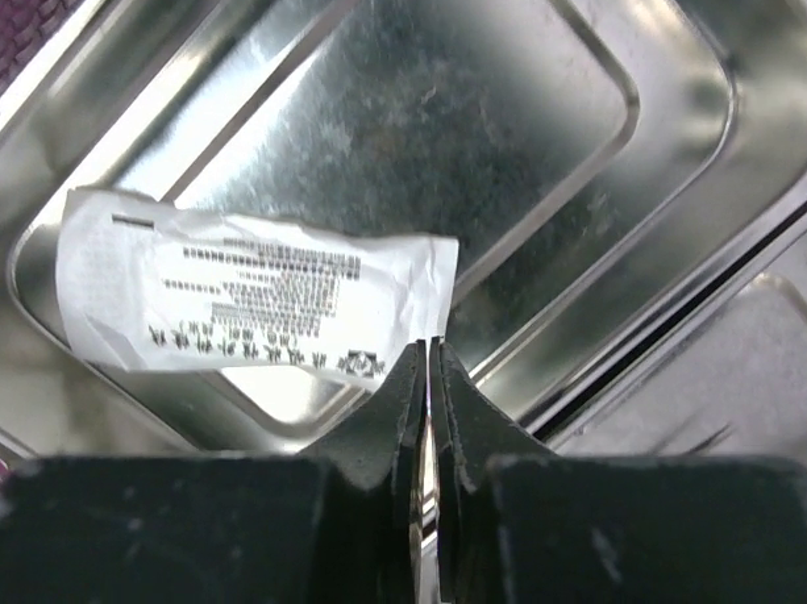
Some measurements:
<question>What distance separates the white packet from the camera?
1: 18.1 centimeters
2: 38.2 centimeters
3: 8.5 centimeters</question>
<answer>1</answer>
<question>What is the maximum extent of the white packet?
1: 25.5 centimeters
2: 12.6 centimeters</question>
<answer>2</answer>
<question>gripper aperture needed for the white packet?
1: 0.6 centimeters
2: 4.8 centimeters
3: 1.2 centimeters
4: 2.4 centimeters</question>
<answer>2</answer>
